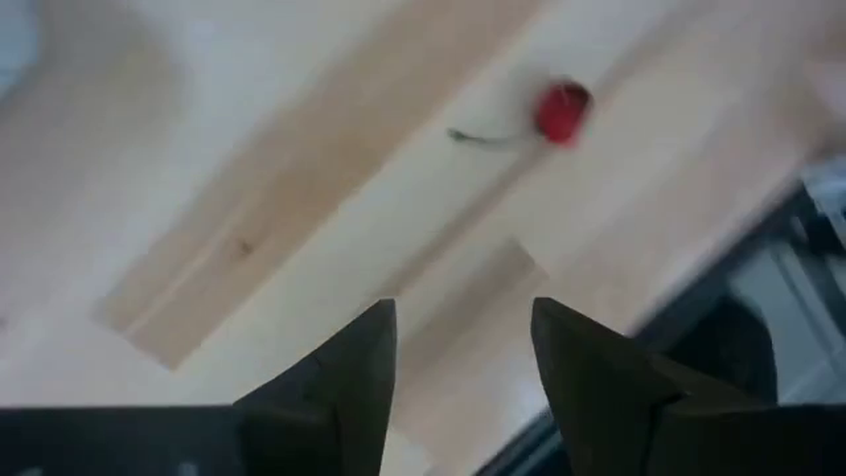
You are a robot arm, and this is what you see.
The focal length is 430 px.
1. need to line the fingers up with the stemmed red berry near (562,113), which way, left or right?
right
2. In the wrist cam, what up/down offset separates the end effector's pointing axis from the stemmed red berry near (562,113) in cm? A rough figure will do.
up 4
3. How far forward until the jaws are level with the stemmed red berry near (562,113) in cm? A rough figure will do. Digits only.
7
